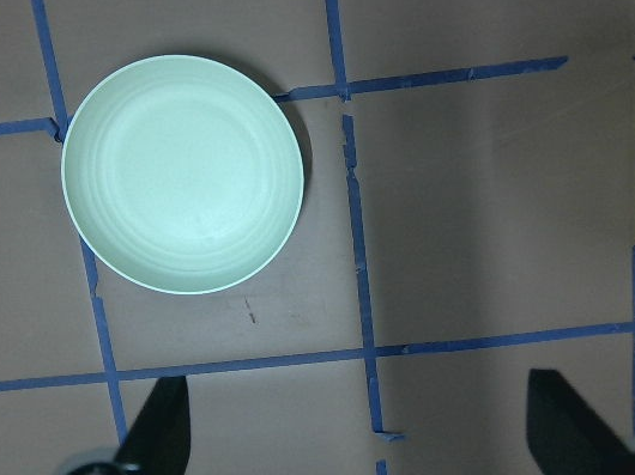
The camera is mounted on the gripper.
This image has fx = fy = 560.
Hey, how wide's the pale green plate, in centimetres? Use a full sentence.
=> The width of the pale green plate is 19.8 cm.
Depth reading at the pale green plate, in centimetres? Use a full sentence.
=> The range from the camera to the pale green plate is 47.6 cm.
